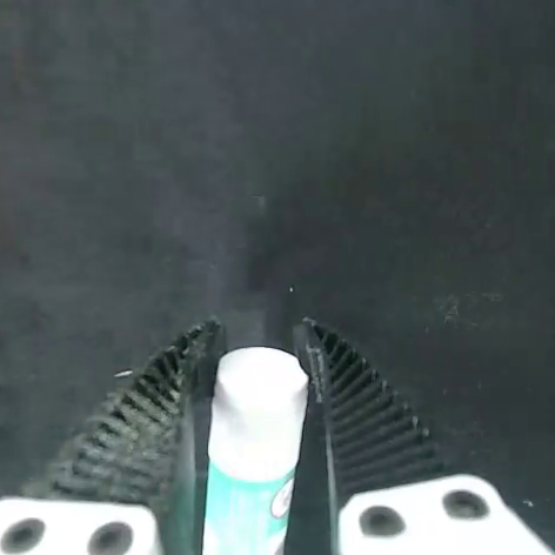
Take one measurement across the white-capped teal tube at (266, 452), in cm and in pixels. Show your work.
Actual span ≈ 2.2 cm
Endpoints: (208, 448), (299, 455)
Span in pixels = √((299 - 208)² + (455 - 448)²) = 91 px
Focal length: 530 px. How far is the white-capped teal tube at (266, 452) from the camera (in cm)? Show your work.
Depth = focal length · actual span / span in pixels = 530 · 2.2 / 91 = 12.8 cm
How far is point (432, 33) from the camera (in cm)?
12.3
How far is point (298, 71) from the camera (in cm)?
12.4
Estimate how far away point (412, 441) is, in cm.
9.2
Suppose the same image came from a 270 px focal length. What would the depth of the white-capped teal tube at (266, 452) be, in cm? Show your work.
Depth = focal length · actual span / span in pixels = 270 · 2.2 / 91 = 6.5 cm
